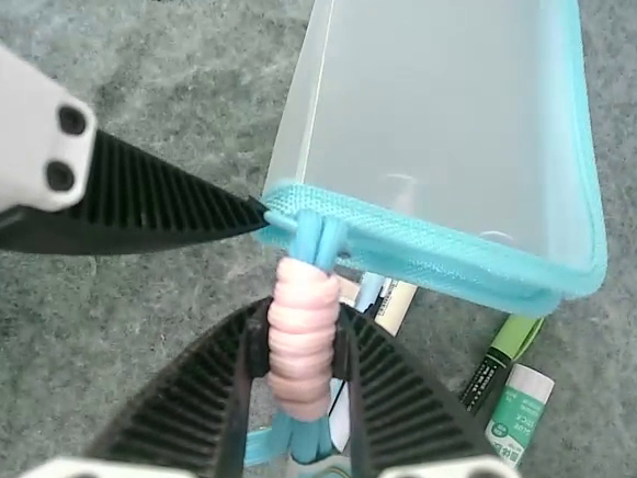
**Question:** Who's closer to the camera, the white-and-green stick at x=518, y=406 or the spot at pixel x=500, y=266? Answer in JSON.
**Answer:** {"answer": "spot at pixel x=500, y=266"}

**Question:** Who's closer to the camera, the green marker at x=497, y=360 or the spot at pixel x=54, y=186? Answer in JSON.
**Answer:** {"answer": "spot at pixel x=54, y=186"}

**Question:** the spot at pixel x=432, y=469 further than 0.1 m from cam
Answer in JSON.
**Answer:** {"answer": false}

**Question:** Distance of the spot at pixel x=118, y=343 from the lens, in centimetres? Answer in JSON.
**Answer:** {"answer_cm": 23}

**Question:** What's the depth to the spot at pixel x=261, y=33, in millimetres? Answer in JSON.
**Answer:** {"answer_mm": 254}

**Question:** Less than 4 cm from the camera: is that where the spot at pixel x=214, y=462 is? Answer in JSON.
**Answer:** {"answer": false}

